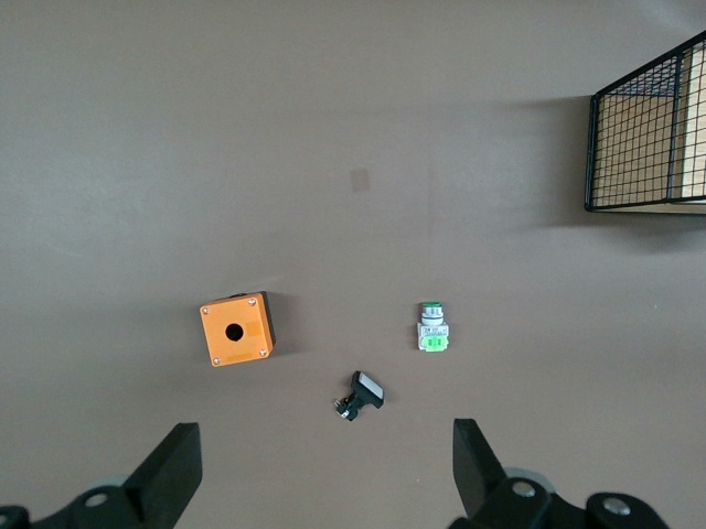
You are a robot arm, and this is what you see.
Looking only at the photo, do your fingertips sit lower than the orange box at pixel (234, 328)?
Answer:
yes
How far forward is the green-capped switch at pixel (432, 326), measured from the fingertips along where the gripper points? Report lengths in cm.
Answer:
~39.9 centimeters
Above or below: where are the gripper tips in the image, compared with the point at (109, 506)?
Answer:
above
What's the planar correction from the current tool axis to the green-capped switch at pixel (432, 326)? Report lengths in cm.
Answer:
11.1 centimeters to the right, then 4.9 centimeters down
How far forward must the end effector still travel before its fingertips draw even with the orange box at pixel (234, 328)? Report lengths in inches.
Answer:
~14.1 inches
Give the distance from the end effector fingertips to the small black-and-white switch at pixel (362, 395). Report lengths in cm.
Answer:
~41.4 centimeters
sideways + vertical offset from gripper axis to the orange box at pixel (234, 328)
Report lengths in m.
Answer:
0.140 meters to the left, then 0.043 meters down
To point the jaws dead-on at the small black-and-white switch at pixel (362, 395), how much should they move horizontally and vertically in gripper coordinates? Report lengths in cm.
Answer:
1.7 centimeters to the right, then 13.9 centimeters down
